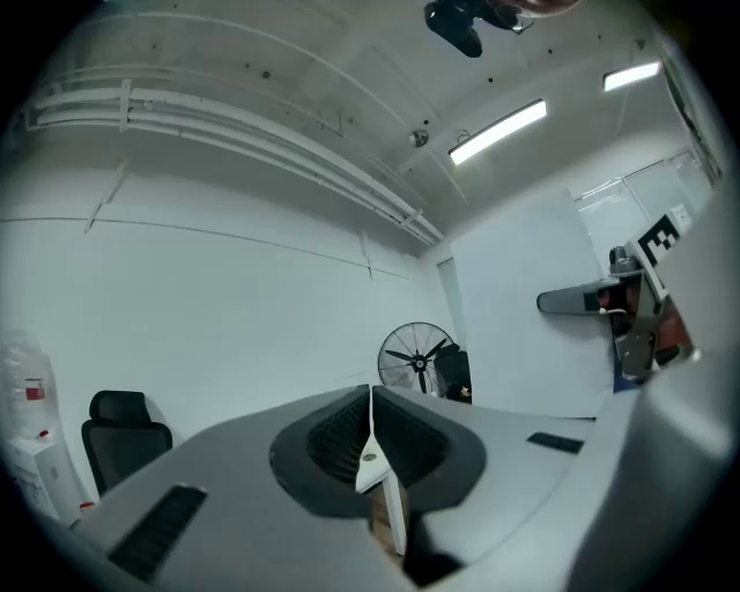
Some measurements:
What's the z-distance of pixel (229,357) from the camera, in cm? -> 82.7 centimetres
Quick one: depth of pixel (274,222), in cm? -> 132.1 centimetres
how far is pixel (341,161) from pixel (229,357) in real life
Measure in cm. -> 166.7 centimetres
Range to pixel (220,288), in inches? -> 35.5 inches
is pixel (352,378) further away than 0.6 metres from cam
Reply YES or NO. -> YES
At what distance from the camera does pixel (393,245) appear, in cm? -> 259.9 centimetres
